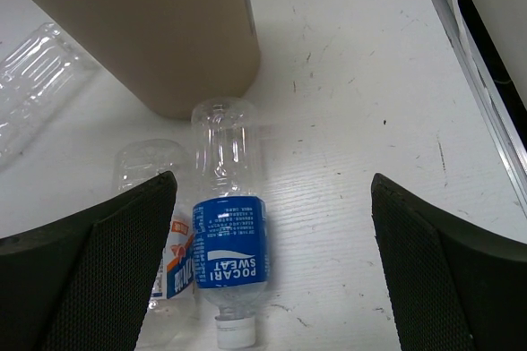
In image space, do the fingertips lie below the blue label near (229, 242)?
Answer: no
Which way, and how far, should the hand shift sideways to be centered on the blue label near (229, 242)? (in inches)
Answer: 1.5 left
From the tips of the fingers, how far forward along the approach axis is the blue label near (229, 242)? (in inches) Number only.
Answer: 1.2
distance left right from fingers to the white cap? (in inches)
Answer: 1.3 left
